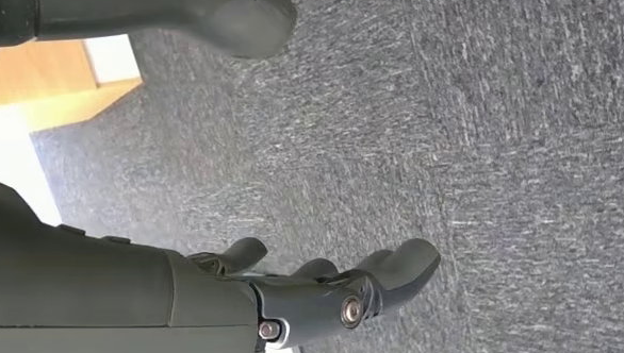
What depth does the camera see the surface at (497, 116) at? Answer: 65.1 centimeters
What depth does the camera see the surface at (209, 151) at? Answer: 122.0 centimeters
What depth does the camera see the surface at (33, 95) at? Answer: 116.9 centimeters
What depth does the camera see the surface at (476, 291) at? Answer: 74.8 centimeters
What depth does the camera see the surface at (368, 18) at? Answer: 75.5 centimeters
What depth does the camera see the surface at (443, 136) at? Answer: 71.9 centimeters
